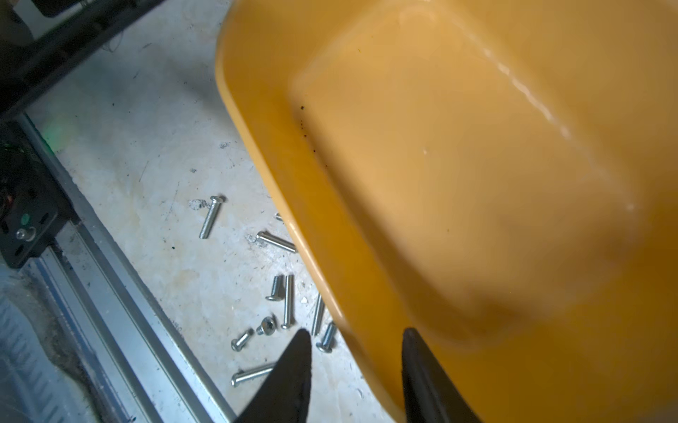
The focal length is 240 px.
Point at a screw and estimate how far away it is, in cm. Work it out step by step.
Location: (217, 200)
Endpoints: (205, 238), (218, 196)
Span in the image = sqrt((218 - 205)**2 + (238 - 196)**2) = 44 px
Real span ~ 3.3 cm
Distance from the camera = focal length * real span / span in the image = 240 * 3.3 / 44 = 18.0 cm
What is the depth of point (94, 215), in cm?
22.4
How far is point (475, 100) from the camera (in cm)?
15.7
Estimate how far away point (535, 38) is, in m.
0.143
